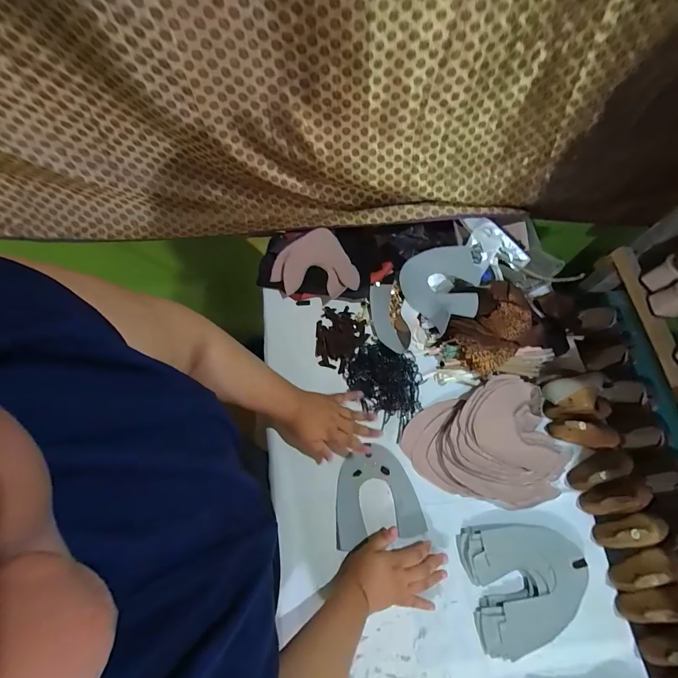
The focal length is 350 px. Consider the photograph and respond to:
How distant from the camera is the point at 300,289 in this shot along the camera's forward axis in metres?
0.776

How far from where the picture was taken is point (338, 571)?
57.5 centimetres

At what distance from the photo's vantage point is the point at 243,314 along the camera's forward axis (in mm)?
1240

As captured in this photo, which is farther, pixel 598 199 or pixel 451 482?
pixel 598 199

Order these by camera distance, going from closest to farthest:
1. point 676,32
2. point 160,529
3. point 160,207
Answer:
point 160,529 → point 676,32 → point 160,207

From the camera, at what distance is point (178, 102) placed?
23.28 inches

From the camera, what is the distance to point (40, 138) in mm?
660

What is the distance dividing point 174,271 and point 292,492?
0.804 metres

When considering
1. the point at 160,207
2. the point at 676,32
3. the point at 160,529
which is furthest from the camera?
the point at 160,207

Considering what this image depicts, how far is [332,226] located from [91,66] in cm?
49.3

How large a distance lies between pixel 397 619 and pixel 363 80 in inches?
34.96

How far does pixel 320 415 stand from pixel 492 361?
1.220 feet

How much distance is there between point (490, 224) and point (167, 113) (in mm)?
707

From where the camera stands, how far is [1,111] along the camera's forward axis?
61.4cm

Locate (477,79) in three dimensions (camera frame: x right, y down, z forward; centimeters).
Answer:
(24.0, -45.1, 60.6)

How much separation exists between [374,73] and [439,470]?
69.6 centimetres

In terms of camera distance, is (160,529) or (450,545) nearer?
(160,529)

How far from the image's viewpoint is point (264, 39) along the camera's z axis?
533 millimetres

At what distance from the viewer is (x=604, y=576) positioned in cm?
60.8

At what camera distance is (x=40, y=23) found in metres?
0.503

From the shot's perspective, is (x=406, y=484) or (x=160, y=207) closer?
(x=406, y=484)

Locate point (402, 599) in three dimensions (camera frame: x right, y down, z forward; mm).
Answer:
(99, 405, 543)

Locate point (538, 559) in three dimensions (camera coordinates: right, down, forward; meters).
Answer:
(0.340, 0.376, 0.596)
